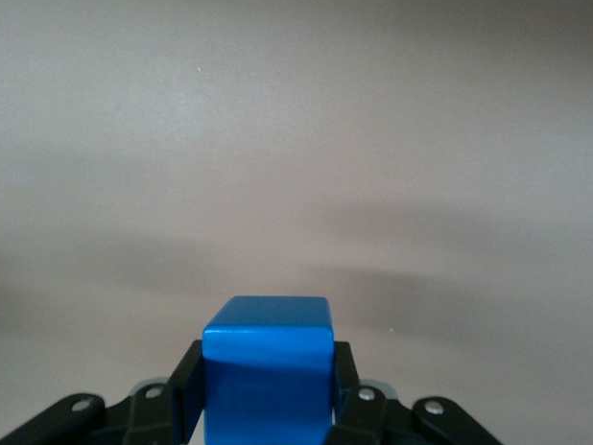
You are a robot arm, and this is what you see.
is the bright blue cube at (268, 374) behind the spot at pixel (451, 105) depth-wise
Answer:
No
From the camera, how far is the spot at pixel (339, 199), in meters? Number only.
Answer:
0.332
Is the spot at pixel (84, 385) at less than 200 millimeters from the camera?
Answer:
No
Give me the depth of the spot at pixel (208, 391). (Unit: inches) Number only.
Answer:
5.5
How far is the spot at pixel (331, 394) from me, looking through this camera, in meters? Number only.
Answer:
0.139
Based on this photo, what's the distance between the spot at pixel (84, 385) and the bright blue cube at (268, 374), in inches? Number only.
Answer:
13.7
